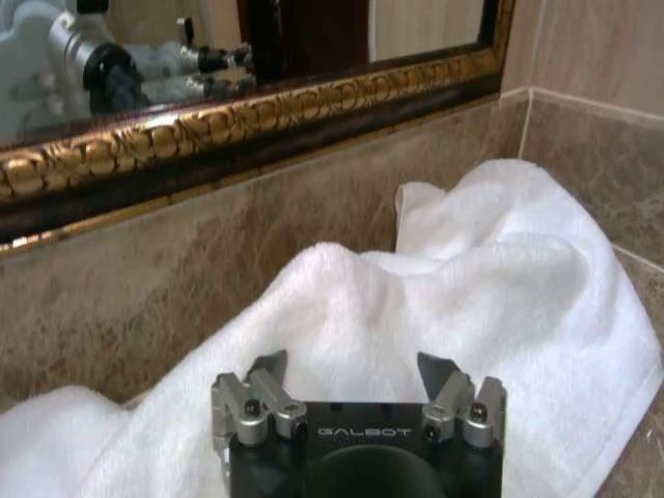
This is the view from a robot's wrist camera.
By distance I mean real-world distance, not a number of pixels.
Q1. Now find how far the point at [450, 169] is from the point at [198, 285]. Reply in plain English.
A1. About 30.2 centimeters.

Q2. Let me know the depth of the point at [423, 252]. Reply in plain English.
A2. The camera is 33.8 centimeters from the point at [423, 252].

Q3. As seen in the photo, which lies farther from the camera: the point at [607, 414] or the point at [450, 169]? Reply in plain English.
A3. The point at [450, 169] is further away.

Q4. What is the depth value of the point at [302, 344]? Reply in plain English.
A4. Its depth is about 21.9 centimeters.

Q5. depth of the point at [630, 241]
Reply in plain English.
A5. That's 39.9 centimeters.

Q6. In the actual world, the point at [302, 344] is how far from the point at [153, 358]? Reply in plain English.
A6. Looks like 14.3 centimeters.

